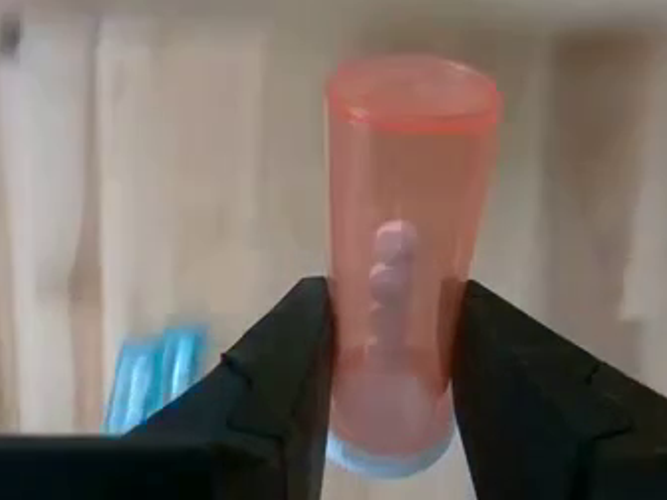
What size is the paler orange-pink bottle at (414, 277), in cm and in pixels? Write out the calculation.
Physical span ~ 6.6 cm
Edges: (414, 56), (414, 471)
Apparent span = 471 - 56 = 415 px
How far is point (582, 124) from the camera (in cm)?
27.8
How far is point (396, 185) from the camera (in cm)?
8.7
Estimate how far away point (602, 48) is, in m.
0.270
